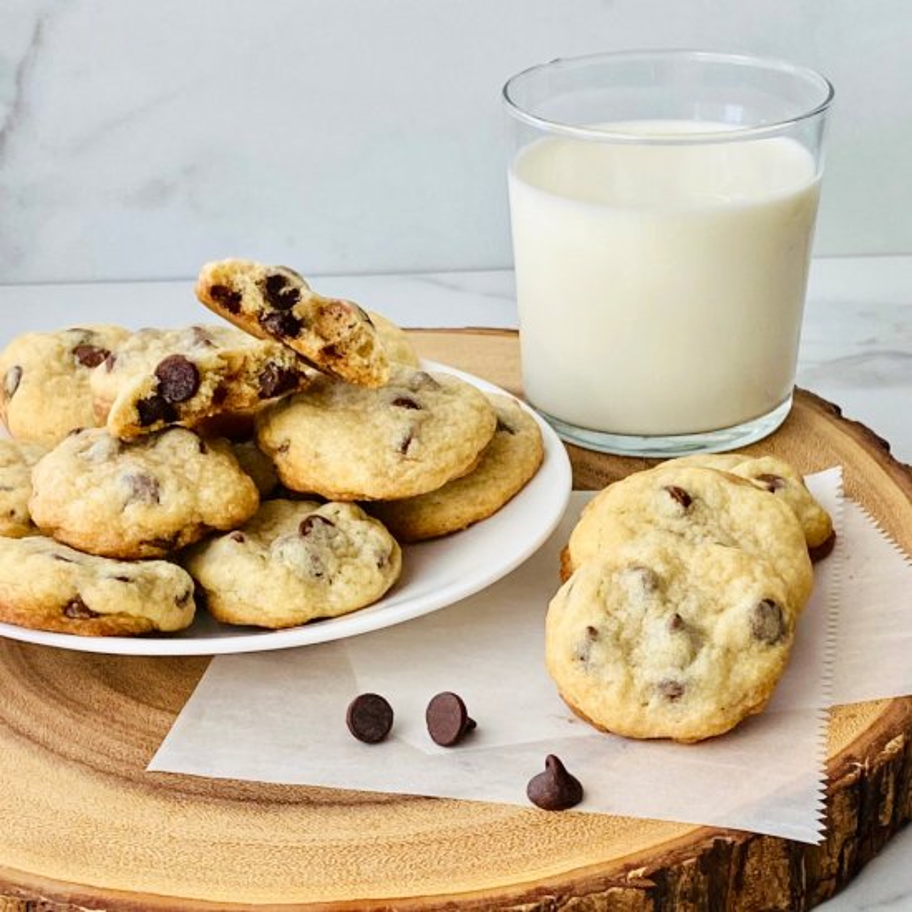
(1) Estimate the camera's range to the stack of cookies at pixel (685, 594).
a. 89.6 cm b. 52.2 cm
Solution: b.
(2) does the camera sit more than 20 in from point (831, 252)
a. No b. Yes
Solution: b.
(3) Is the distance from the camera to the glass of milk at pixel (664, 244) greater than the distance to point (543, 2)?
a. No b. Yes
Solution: a.
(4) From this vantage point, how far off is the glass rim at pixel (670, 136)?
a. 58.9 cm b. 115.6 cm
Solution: a.
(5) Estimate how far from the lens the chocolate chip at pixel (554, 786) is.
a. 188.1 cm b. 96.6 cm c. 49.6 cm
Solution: c.
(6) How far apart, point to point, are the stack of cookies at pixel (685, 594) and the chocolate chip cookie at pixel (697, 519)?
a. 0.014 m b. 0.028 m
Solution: b.
